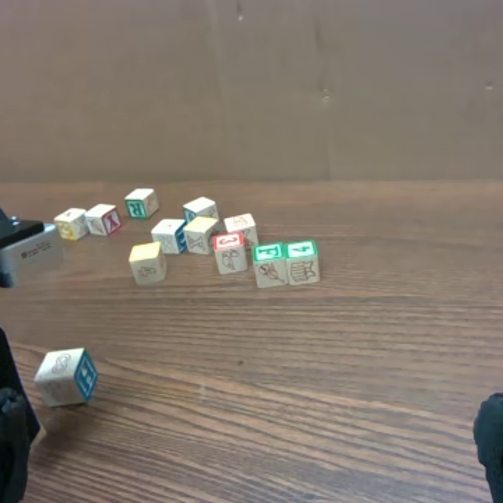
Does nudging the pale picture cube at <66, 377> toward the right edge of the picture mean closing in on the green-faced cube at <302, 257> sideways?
yes
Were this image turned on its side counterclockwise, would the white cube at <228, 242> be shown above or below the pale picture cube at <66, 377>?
above
